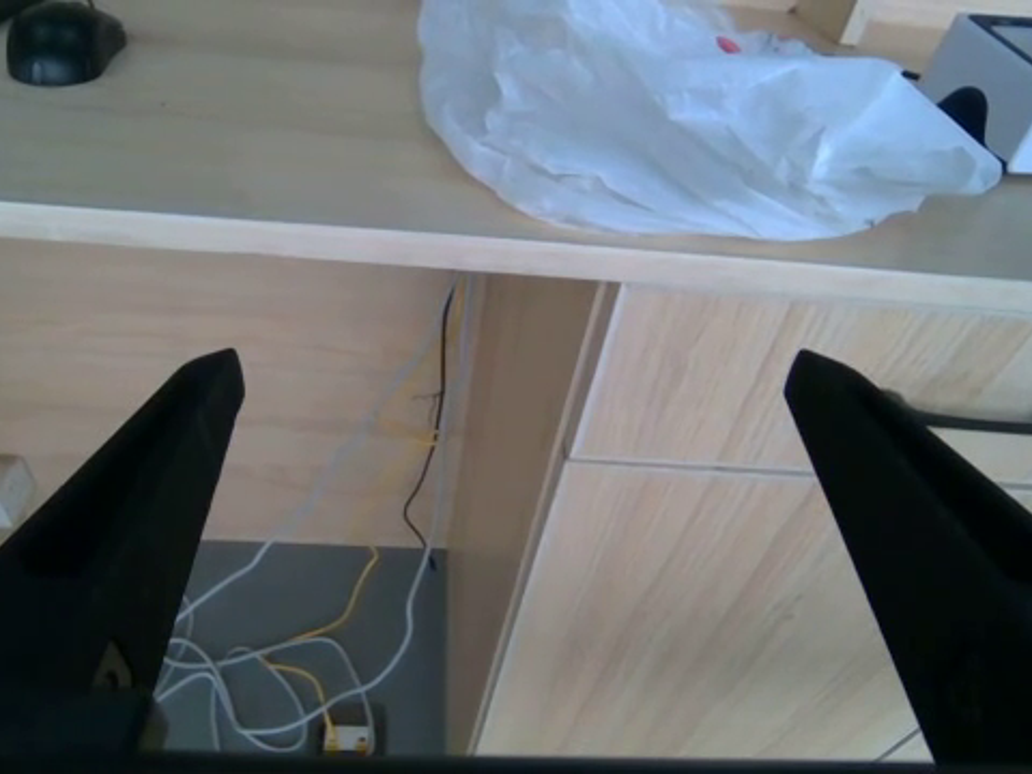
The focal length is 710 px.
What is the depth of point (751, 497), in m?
0.438
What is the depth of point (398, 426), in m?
1.029
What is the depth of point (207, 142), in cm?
36.2
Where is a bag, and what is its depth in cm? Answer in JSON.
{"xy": [643, 121], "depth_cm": 28.4}
